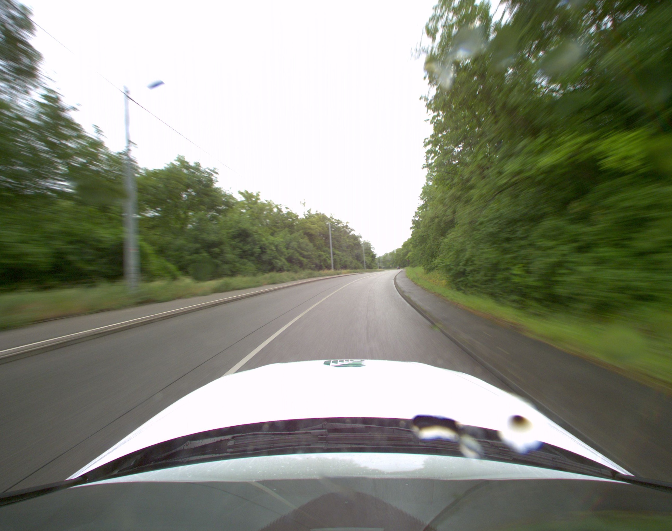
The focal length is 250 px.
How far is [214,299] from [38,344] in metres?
6.57

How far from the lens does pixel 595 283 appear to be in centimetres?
534

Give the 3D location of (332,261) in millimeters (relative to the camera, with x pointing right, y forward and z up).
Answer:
(-1386, 44476, 453)

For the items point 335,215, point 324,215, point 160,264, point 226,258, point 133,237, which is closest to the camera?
point 133,237

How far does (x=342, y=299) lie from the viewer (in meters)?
11.4

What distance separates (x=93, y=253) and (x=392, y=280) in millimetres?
20391

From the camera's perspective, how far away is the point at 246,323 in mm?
6803

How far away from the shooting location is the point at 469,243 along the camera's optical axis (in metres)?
10.7

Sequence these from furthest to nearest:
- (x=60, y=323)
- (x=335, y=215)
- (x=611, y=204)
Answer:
(x=335, y=215) > (x=60, y=323) > (x=611, y=204)

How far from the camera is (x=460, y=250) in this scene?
12326 mm

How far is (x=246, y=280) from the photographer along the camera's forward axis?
18252 millimetres

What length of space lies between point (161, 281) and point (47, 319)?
8.35 meters

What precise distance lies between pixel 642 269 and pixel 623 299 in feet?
3.13

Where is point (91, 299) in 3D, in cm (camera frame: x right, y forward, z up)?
(-852, 860, -120)

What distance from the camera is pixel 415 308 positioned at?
27.9 feet

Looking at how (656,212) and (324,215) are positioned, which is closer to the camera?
(656,212)

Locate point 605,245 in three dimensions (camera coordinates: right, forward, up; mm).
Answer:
(6221, 5907, 436)

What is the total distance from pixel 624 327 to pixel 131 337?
980cm

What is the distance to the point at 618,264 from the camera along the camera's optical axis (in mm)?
5673

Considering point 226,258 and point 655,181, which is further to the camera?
point 226,258

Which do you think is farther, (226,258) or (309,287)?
(226,258)

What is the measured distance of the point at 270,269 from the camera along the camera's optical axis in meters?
27.2

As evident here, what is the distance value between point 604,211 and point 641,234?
838mm
